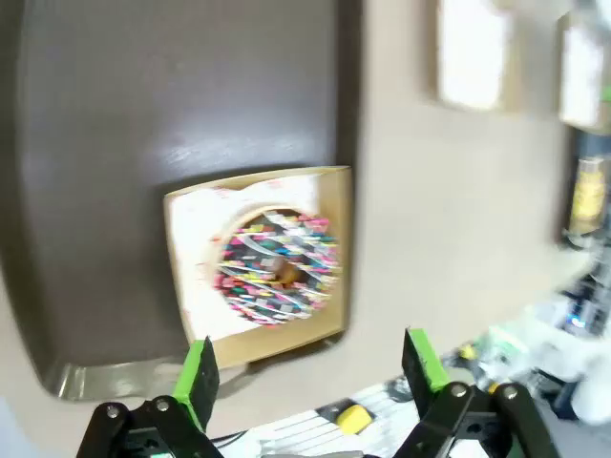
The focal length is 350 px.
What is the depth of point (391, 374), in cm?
41.2
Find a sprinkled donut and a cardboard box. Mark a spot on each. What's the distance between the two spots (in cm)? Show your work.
Sprinkled donut: pixel (279, 266), depth ≈ 25.3 cm
Cardboard box: pixel (262, 343), depth ≈ 27.8 cm
Gap across the image ≈ 6.9 cm
Depth gap = 27.8 - 25.3 = 2.5 cm
Distance = √(gap across the image² + depth gap²) = √(6.9² + 2.5²) = 7.3 cm
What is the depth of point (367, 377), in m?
0.392
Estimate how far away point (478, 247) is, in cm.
42.4
